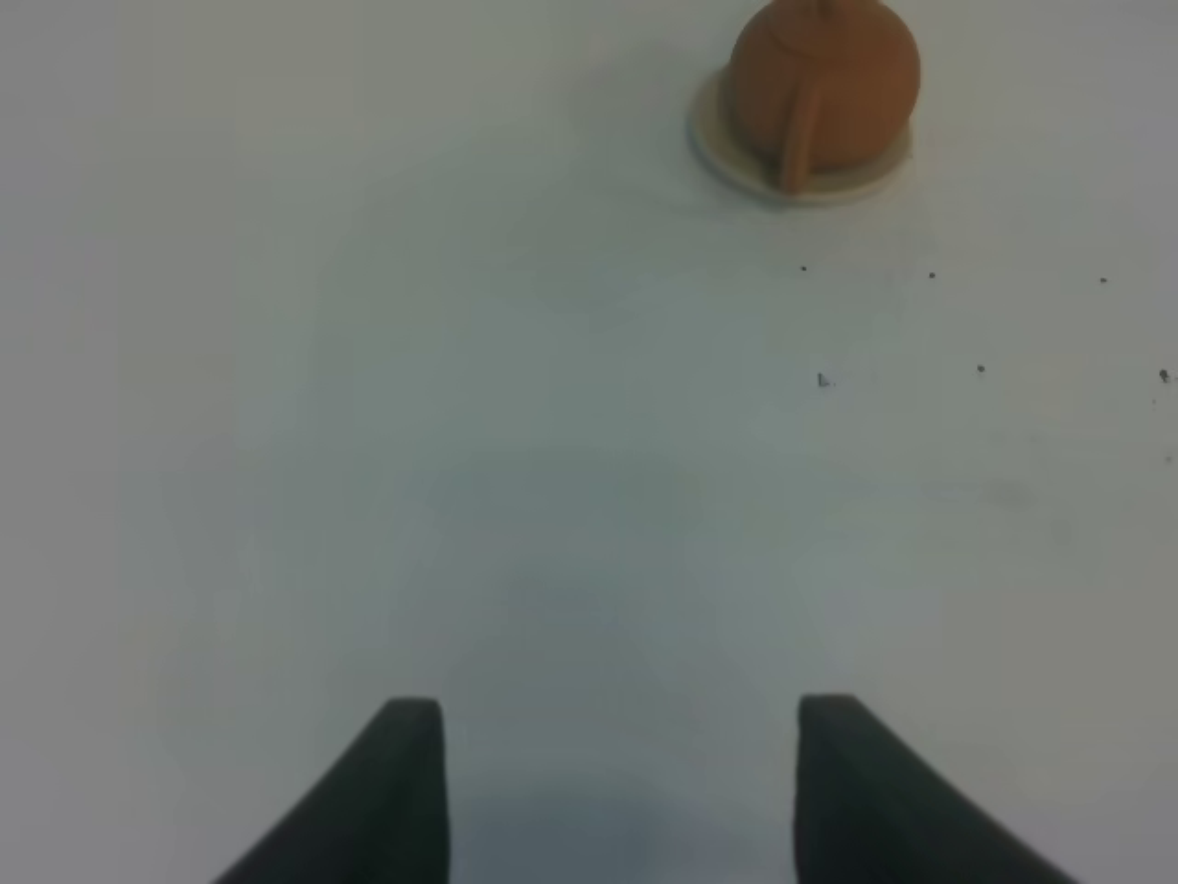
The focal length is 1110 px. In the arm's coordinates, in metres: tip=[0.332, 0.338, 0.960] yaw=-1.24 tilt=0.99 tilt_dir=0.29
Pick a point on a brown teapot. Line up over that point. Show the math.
Brown teapot: pixel (823, 72)
Where the gripper would land: below the image
Error right in the image ≈ 0.102 m
Error up in the image ≈ 0.340 m
Image right, in the arm's axes = (cos(yaw), sin(yaw)) = (cos(-1.24), sin(-1.24)) = (0.325, -0.946)
Image up, in the arm's axes = (-sin(yaw), cos(yaw)) = (0.946, 0.325)
Move = error right × image right + error up × image up = 0.102 × (0.325, -0.946) + 0.340 × (0.946, 0.325) = (0.355, 0.014) m
New position = tip + move = (0.332, 0.338) + (0.355, 0.014) = (0.687, 0.352) m
Length of the move = √(0.355² + 0.014²) = 0.355 m
Lined up to begin with (within 0.02 m)? 0.355 ≥ 0.02, so no
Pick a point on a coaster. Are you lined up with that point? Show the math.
Coaster: pixel (718, 148)
Where the gripper would land: below the image
Error right in the image ≈ 0.067 m
Error up in the image ≈ 0.352 m
Image right, in the arm's axes = (cos(yaw), sin(yaw)) = (cos(-1.24), sin(-1.24)) = (0.325, -0.946)
Image up, in the arm's axes = (-sin(yaw), cos(yaw)) = (0.946, 0.325)
Move = error right × image right + error up × image up = 0.067 × (0.325, -0.946) + 0.352 × (0.946, 0.325) = (0.355, 0.051) m
New position = tip + move = (0.332, 0.338) + (0.355, 0.051) = (0.687, 0.389) m
Length of the move = √(0.355² + 0.051²) = 0.359 m
Lined up (within 0.02 m)? 0.359 ≥ 0.02, so no
